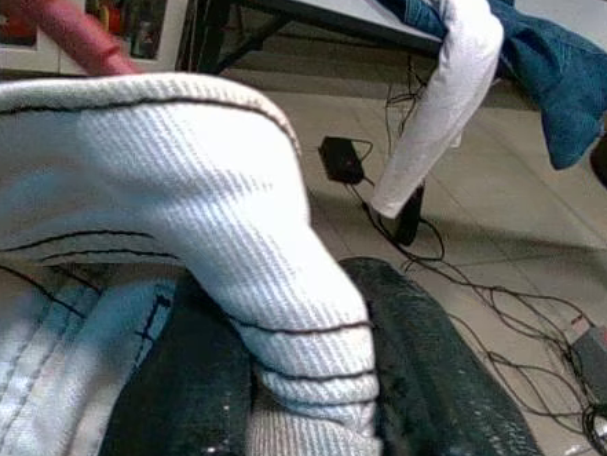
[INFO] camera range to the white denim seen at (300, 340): 62 mm
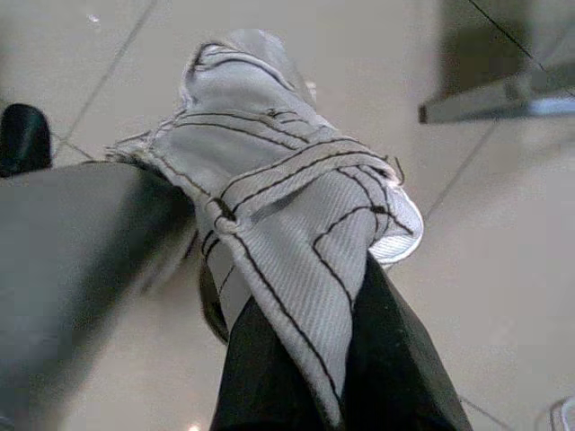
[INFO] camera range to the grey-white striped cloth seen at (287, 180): 75 mm
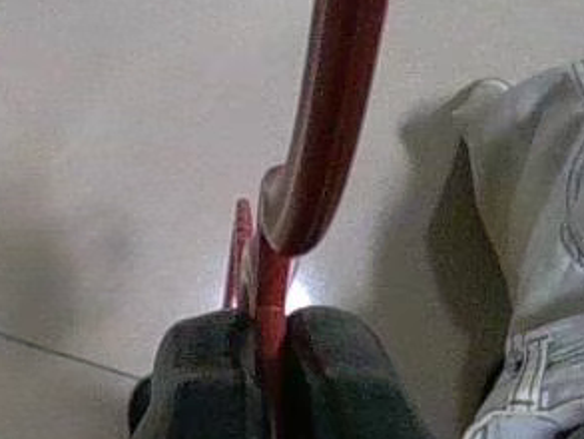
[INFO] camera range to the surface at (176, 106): 631 mm
